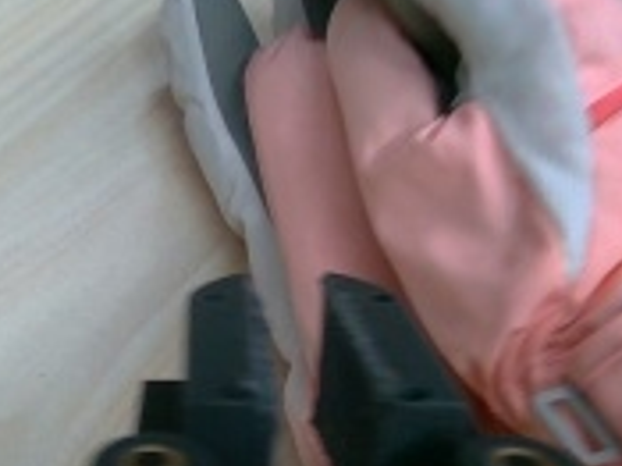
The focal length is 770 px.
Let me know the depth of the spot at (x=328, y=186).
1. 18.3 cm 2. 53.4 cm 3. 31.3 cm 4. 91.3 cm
1

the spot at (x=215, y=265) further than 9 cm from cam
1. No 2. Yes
2

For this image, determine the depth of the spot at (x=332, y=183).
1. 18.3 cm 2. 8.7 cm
1

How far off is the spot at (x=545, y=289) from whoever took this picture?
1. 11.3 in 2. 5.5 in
2

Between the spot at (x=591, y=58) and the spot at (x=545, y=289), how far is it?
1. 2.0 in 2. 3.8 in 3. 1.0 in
1

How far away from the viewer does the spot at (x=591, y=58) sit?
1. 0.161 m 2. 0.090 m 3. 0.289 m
1

